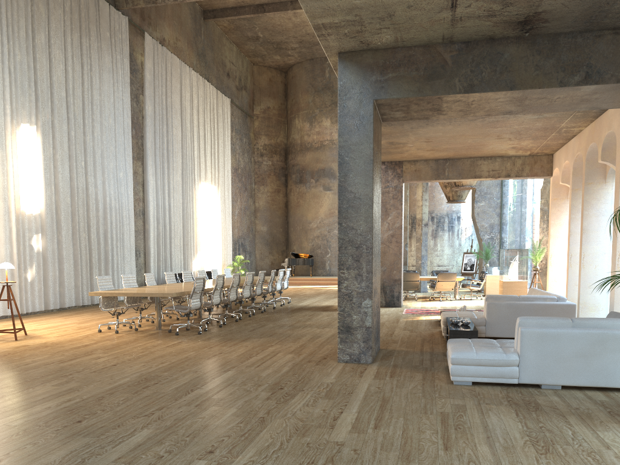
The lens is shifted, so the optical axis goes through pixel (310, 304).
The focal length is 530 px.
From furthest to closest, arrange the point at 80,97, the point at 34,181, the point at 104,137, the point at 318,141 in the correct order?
the point at 318,141, the point at 104,137, the point at 80,97, the point at 34,181

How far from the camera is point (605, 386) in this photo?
5316 mm

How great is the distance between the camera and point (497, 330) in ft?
28.3

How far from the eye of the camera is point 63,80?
13490 millimetres

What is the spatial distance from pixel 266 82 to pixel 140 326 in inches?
869

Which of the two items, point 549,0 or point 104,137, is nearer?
point 549,0

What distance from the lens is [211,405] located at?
4.87m

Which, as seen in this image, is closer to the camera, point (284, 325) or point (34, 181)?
point (284, 325)

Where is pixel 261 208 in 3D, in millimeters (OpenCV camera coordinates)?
(-2668, -5248, 29130)

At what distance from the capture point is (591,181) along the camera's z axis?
34.2 feet

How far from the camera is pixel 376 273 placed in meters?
7.12

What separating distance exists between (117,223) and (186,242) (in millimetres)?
4730

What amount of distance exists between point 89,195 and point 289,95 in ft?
57.1

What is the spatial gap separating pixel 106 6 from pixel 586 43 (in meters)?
14.1

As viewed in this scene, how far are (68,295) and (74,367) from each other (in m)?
7.98

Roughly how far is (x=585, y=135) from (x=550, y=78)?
5.21 metres

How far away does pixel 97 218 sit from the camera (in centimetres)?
1497

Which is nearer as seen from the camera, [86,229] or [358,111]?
[358,111]

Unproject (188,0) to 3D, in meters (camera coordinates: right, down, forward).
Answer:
(-3.53, -8.82, 15.46)

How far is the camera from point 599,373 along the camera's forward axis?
5314 mm

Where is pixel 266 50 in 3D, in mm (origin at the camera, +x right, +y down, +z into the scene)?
(-2145, -12583, 26370)

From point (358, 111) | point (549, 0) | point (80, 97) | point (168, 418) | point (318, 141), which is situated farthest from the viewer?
point (318, 141)

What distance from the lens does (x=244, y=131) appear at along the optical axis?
89.2 ft
